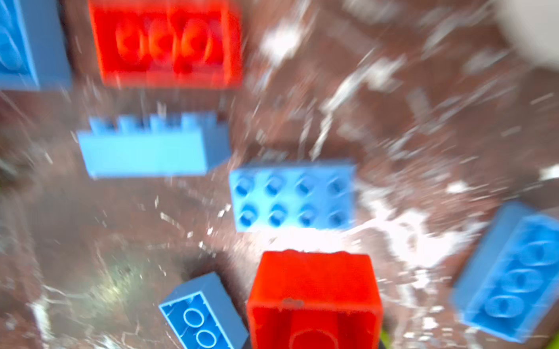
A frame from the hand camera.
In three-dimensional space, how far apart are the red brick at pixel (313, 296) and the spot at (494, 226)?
roughly 129 mm
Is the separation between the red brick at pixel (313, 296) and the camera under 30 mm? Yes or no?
no
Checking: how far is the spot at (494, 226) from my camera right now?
132 mm.
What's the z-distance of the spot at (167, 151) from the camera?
It's 137 mm away.
